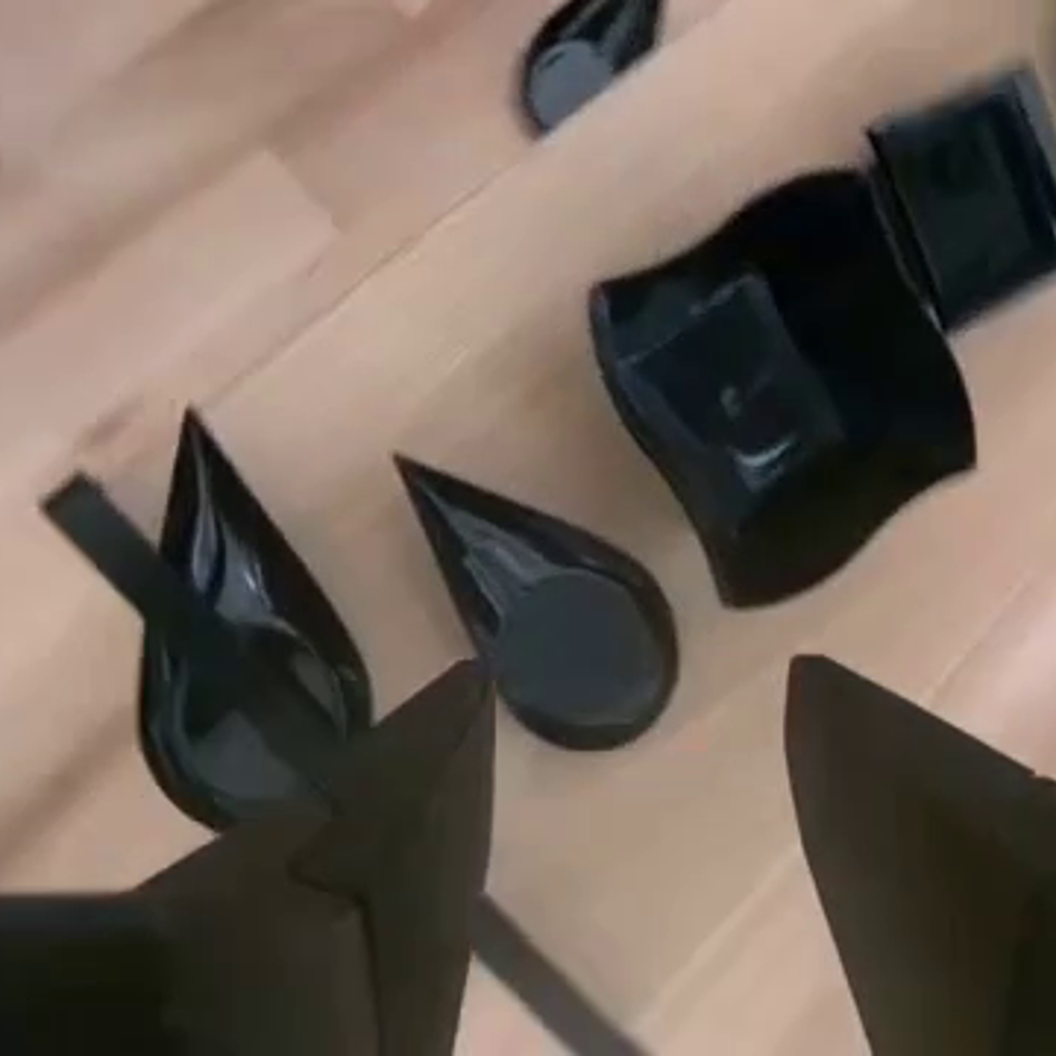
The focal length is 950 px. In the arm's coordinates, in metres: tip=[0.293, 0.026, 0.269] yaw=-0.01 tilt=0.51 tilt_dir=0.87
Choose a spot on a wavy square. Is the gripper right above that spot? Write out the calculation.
Wavy square: at (784, 382)
Spot straight below the gripper: (420, 623)
Offset right in the picture ≈ 0.086 m
Offset up in the picture ≈ 0.060 m
Picture right, in the arm's axes = (cos(yaw), sin(yaw)) = (cos(-0.01), sin(-0.01)) = (1.000, -0.010)
Picture up, in the arm's axes = (-sin(yaw), cos(yaw)) = (0.010, 1.000)
Move = offset right × picture right + offset up × picture up = 0.086 × (1.000, -0.010) + 0.060 × (0.010, 1.000) = (0.087, 0.059) m
Target = tip + move = (0.293, 0.026) + (0.087, 0.059) = (0.380, 0.085) m
Distance to move = √(0.087² + 0.059²) = 0.105 m
Lined up (within 0.02 m)? 0.105 ≥ 0.02, so no
